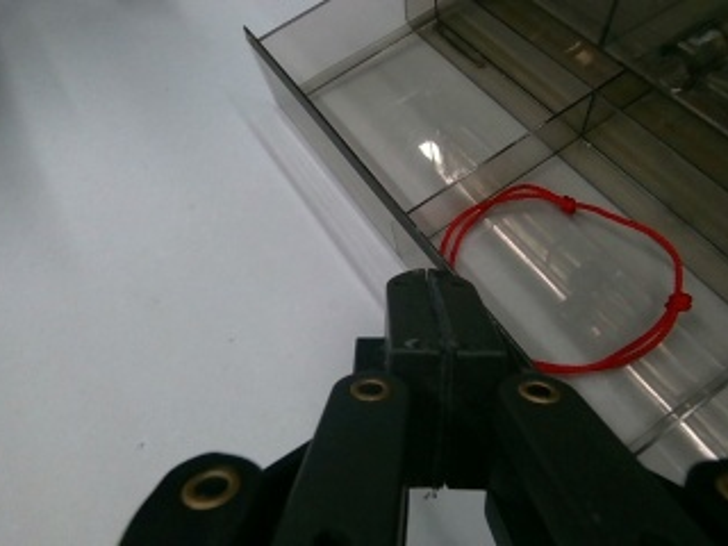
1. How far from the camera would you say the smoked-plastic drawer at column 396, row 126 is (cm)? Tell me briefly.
16 cm from the camera.
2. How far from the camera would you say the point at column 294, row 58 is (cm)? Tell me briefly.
19 cm from the camera.
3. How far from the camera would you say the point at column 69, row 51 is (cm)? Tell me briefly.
21 cm from the camera.
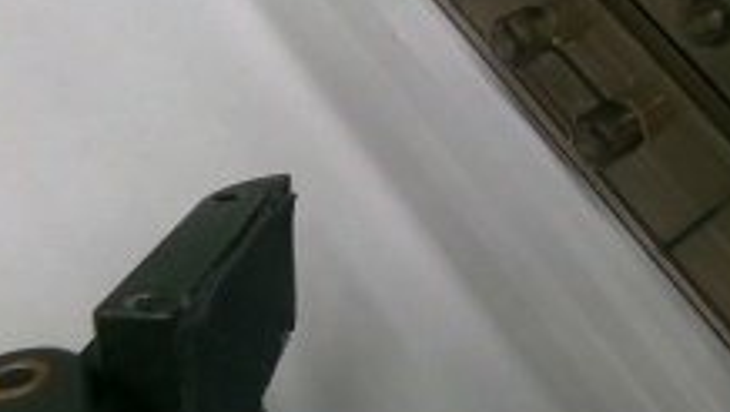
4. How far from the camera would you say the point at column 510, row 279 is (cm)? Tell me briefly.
13 cm from the camera.
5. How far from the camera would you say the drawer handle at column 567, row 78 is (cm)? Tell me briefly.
14 cm from the camera.
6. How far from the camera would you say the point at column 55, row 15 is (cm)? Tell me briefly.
14 cm from the camera.
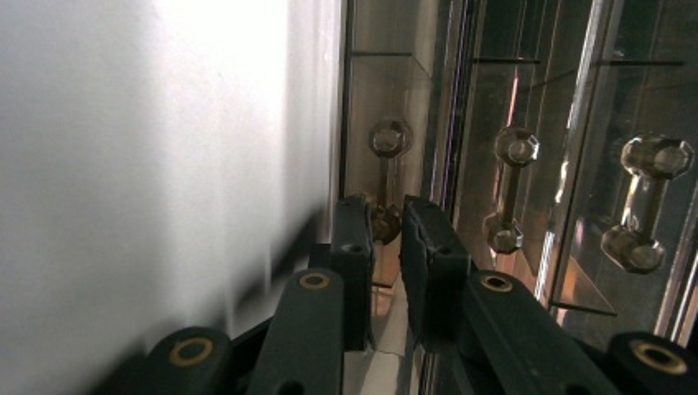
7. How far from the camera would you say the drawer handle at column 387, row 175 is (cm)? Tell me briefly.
10 cm from the camera.
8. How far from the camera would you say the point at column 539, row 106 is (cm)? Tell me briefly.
10 cm from the camera.
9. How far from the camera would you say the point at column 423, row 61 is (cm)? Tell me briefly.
10 cm from the camera.
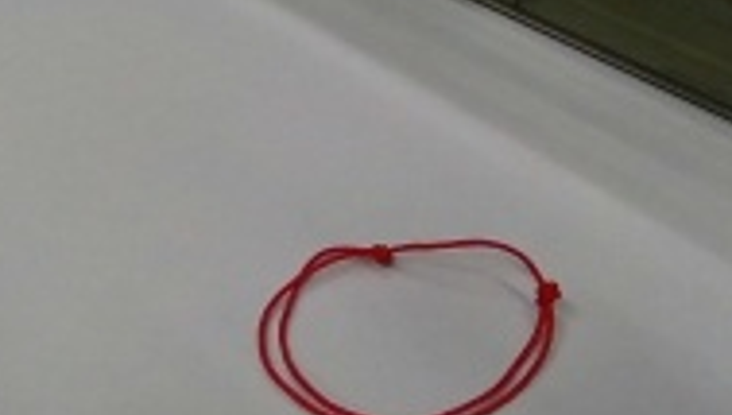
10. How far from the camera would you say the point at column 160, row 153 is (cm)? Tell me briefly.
22 cm from the camera.
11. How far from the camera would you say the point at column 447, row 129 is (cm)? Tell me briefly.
22 cm from the camera.
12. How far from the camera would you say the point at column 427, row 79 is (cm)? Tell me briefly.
23 cm from the camera.
